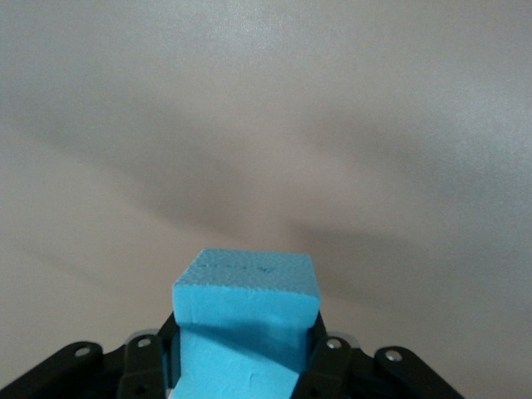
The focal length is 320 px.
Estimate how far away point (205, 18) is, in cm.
23.1
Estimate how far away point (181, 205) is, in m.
0.291
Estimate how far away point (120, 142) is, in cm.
27.8
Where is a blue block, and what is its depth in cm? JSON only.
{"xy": [246, 305], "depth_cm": 12.1}
